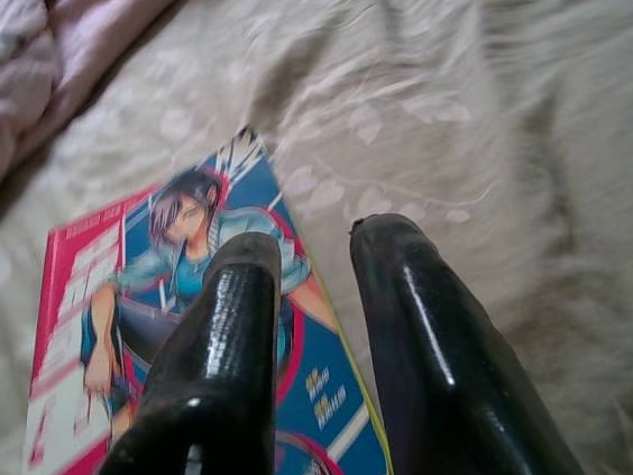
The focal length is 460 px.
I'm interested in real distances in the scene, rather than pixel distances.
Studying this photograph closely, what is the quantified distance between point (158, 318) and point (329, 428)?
87 millimetres

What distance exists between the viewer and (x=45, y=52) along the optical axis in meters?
0.33

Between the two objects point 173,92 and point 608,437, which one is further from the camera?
point 173,92

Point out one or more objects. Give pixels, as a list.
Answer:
- comic book [181,304]

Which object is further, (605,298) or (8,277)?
(8,277)

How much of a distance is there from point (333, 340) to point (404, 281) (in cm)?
8.7

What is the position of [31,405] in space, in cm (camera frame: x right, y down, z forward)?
(-11.5, 6.8, 18.0)

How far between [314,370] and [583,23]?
0.23 meters

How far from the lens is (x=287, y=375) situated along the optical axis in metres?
0.15

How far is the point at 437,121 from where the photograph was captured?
221 mm

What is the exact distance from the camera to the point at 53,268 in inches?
8.87

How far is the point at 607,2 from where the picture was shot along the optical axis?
237 millimetres

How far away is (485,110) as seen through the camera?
21.6 cm

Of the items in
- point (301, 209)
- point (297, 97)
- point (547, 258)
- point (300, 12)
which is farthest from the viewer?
point (300, 12)

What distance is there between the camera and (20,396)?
194 millimetres

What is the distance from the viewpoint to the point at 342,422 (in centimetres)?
13.8

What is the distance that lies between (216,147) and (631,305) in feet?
0.69

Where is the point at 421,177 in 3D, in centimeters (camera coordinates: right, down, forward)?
(4.8, -2.7, 20.3)
